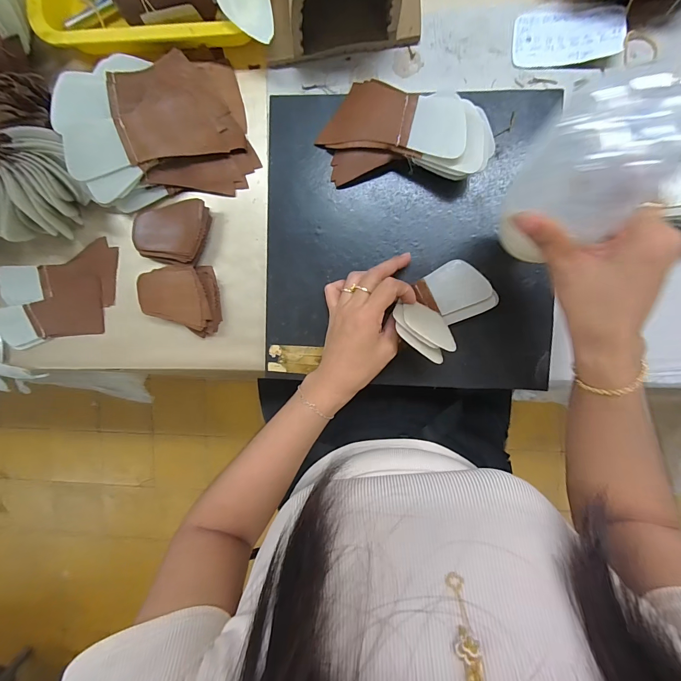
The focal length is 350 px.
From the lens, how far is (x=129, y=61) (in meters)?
0.365

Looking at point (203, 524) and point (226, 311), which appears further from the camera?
point (226, 311)

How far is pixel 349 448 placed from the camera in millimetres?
407

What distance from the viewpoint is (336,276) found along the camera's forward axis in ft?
1.242

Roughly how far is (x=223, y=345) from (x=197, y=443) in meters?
0.957

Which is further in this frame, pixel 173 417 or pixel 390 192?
pixel 173 417

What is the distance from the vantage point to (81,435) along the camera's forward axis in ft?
4.376

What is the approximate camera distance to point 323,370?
0.345m

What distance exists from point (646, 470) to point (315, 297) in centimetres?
33.5

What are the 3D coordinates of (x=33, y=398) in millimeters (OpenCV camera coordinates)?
(-1205, 228, 1354)

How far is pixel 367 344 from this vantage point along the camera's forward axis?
0.319 meters

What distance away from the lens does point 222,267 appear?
412 millimetres

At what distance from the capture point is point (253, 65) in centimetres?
38.7

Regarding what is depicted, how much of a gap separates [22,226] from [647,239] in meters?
0.574

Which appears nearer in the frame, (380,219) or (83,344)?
(380,219)

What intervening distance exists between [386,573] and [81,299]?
1.471 feet

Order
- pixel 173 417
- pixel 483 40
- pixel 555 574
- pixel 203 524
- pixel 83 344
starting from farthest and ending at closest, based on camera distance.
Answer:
pixel 173 417 > pixel 83 344 > pixel 483 40 > pixel 203 524 > pixel 555 574

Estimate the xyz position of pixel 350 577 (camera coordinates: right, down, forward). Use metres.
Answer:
(0.006, 0.139, 0.203)

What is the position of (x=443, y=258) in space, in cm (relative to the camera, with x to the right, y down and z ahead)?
(10.9, -8.7, 36.8)

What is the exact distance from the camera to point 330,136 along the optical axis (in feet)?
1.172

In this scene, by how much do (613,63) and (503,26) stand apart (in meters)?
0.117

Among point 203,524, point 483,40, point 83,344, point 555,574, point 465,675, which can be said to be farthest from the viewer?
point 83,344

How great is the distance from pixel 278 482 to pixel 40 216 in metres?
0.381
